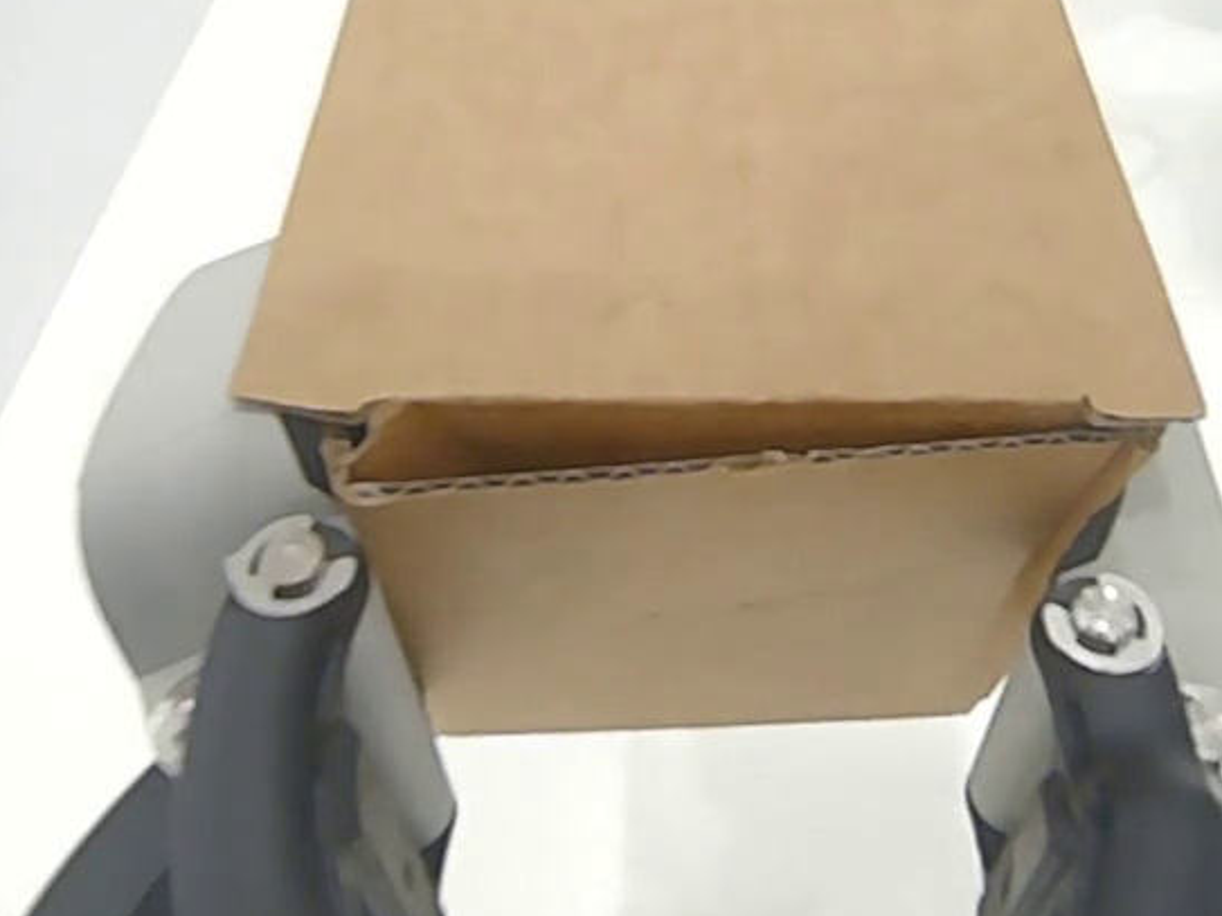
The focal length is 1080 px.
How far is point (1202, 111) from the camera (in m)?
0.434
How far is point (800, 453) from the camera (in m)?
0.097
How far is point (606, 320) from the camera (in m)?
0.096
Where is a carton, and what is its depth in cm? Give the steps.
Position in the image: (687, 158)
Endpoints: (255, 307), (1171, 307)
Size in the image = 1171 - 255 = 916 px
Real size ≈ 8.3 cm
Depth = focal length * real size / size in the image = 1080 * 8.3 / 916 = 9.8 cm
